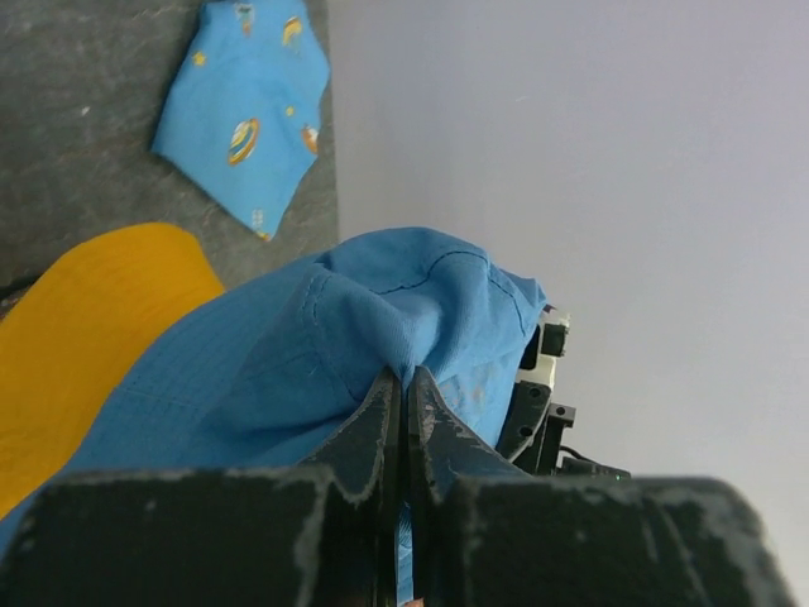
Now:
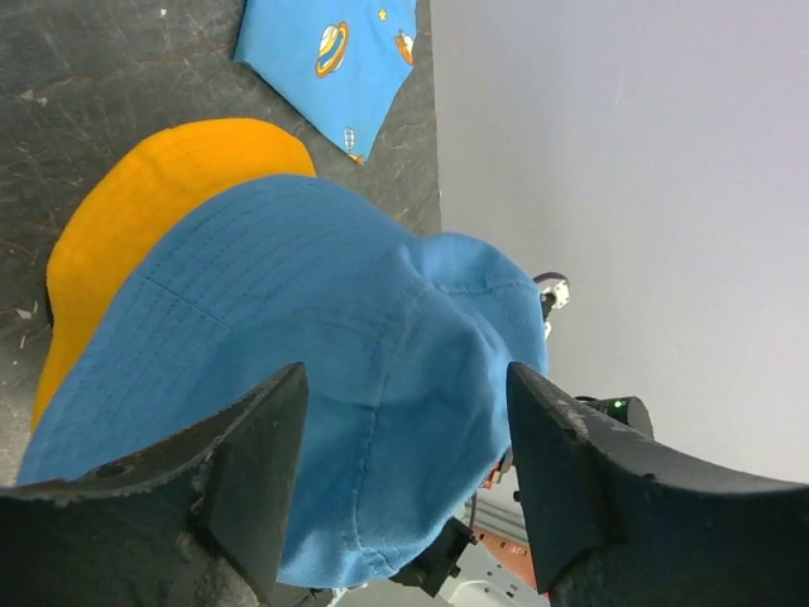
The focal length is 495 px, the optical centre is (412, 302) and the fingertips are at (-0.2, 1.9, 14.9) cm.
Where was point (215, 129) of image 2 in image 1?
[129, 238]
